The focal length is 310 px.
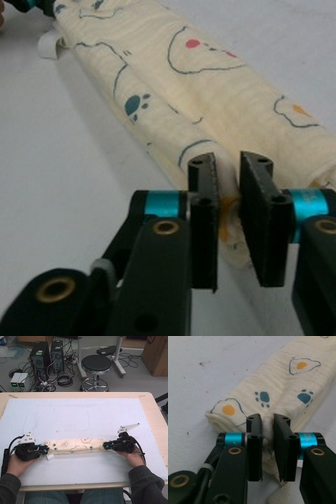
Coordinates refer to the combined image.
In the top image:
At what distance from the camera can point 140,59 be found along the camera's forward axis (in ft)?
0.604

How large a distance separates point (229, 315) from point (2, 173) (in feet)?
0.577

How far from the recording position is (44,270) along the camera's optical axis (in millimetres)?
153

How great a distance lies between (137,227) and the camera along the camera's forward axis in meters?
0.077

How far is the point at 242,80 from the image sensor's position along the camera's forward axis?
14.0 centimetres

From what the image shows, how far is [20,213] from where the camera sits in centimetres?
18.3

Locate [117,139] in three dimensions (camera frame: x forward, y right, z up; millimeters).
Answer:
(183, -29, 17)

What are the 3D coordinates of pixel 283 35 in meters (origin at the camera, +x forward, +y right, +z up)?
(0.173, 0.068, 0.078)

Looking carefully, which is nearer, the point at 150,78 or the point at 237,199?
the point at 237,199

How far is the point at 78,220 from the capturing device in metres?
0.161

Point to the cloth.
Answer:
(214, 91)

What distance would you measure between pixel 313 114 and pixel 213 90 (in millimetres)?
48

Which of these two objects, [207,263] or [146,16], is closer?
[207,263]

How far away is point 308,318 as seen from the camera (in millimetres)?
62

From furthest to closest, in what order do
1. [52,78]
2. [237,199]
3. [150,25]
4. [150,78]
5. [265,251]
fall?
[52,78] → [150,25] → [150,78] → [237,199] → [265,251]

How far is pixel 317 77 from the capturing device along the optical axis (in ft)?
0.479

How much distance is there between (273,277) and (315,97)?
100 mm

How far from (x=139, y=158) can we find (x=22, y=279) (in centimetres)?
8.2
